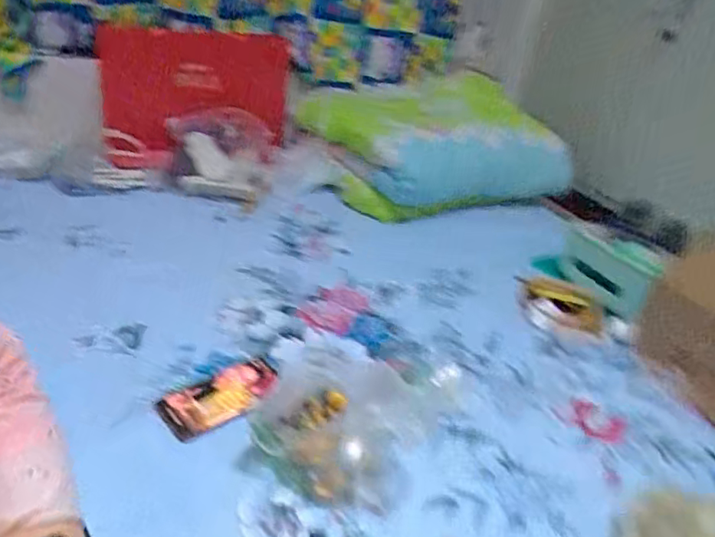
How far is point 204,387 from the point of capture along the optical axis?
732 mm

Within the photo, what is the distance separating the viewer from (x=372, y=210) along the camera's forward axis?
4.396ft

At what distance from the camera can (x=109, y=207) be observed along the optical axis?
3.861 ft

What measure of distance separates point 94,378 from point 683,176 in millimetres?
1318

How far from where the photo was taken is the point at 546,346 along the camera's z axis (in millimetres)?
957

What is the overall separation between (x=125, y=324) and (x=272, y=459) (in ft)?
1.181

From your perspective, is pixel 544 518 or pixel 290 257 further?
pixel 290 257

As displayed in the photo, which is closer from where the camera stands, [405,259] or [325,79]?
[405,259]

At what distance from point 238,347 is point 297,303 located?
0.500 ft

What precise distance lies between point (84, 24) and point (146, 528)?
108.5cm

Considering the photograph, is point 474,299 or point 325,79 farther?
point 325,79

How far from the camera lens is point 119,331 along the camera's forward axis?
2.712ft

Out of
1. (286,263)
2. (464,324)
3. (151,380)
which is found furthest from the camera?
(286,263)

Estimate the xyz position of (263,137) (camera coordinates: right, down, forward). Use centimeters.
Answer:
(-24.3, -33.6, 144.4)

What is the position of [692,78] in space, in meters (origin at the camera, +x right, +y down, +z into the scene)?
(0.684, -0.389, 1.225)

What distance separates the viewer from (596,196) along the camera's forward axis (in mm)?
1464

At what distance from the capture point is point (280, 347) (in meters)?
0.839

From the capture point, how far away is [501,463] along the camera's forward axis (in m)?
0.714

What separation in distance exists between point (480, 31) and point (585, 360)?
105.8 cm

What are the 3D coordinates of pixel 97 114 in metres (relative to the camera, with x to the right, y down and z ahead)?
(-0.608, -0.360, 1.286)

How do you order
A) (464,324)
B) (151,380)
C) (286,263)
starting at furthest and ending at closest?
(286,263)
(464,324)
(151,380)

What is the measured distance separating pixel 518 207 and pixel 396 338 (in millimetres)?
719

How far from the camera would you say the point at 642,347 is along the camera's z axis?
3.167ft
